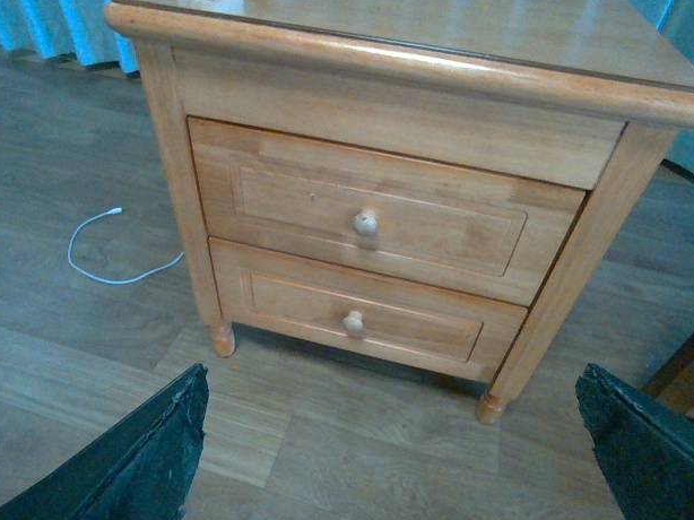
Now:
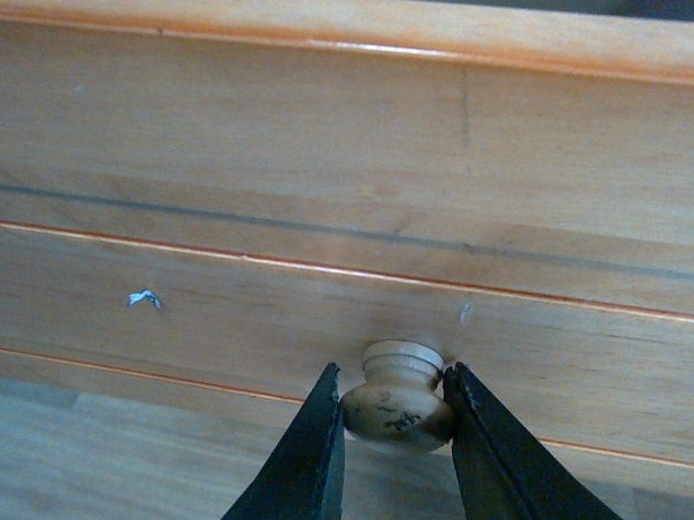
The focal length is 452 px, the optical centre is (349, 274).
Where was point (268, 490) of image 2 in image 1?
on the gripper
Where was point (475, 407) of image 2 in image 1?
on the gripper
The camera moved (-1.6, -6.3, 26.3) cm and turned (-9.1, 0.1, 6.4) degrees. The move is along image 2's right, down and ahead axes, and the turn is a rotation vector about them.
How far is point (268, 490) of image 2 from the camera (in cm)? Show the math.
Same point in image 1: it moves with the camera, so can't triangulate
Depth ≈ 6.2 cm
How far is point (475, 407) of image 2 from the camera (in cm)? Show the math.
Same point in image 1: it moves with the camera, so can't triangulate
Depth ≈ 7.9 cm
